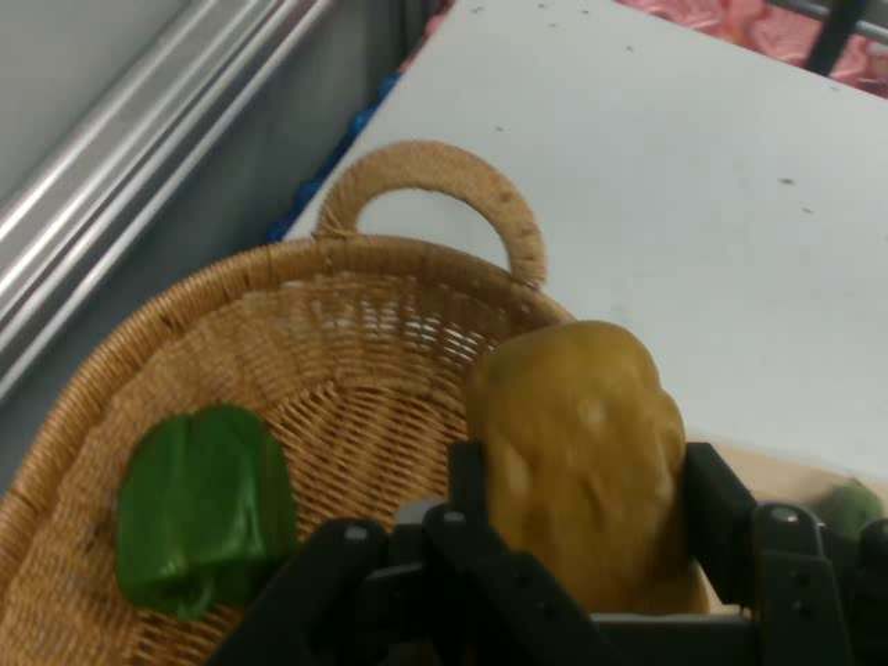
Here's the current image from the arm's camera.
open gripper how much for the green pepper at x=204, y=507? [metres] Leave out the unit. 0.073
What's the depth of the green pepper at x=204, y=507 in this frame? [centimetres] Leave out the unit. 33.5
